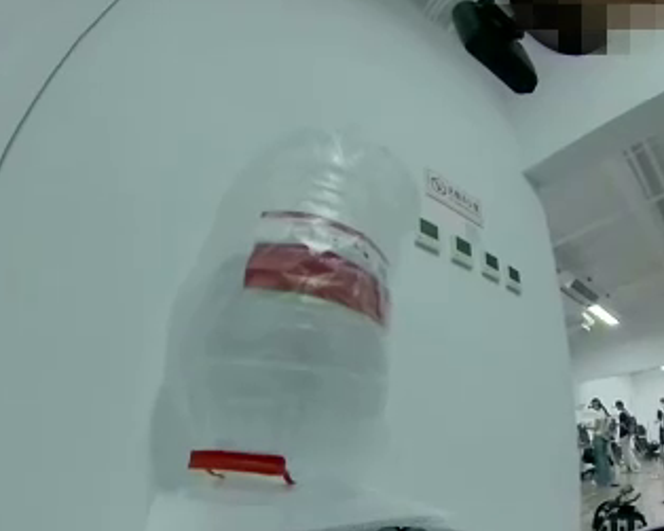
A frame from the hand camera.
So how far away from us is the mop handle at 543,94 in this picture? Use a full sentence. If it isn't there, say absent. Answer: absent
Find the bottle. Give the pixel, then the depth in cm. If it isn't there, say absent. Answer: 292,337, 31.9 centimeters
